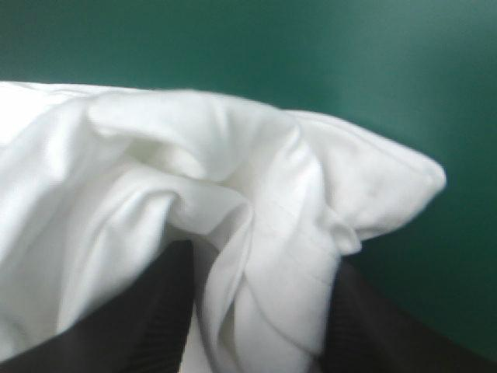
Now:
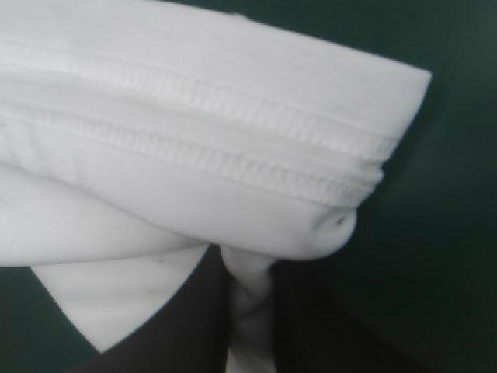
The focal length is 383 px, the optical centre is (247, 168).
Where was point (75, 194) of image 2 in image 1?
out of view
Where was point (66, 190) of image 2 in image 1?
out of view
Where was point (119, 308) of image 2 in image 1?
out of view
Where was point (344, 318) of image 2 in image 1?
on the gripper
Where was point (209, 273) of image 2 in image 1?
on the gripper
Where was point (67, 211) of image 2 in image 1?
out of view
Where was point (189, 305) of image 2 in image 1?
on the gripper
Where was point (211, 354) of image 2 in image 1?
on the gripper
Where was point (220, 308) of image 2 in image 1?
on the gripper
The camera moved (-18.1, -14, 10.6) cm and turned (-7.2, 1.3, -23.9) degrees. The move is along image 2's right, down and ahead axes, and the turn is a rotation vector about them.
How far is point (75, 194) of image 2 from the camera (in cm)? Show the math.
In image 1: out of view, so can't triangulate
Depth ≈ 11.7 cm
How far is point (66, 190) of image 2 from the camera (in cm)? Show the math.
In image 1: out of view, so can't triangulate
Depth ≈ 11.8 cm
